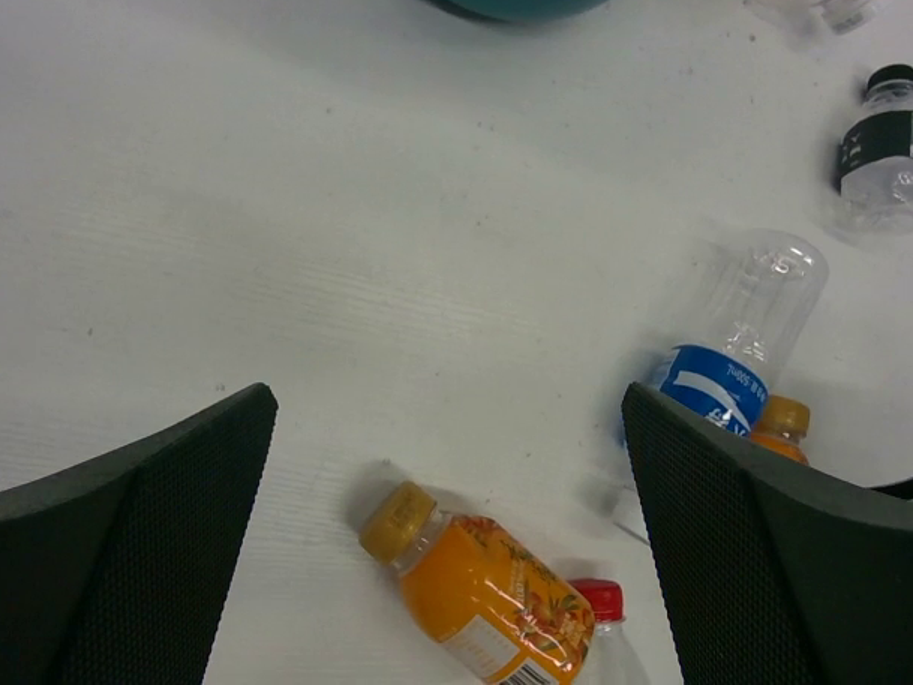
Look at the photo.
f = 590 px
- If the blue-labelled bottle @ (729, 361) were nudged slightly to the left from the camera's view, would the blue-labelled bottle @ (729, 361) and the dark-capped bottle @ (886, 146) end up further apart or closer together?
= further apart
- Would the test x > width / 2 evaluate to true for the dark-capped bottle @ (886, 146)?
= yes
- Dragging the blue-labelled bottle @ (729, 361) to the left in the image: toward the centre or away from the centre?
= toward the centre
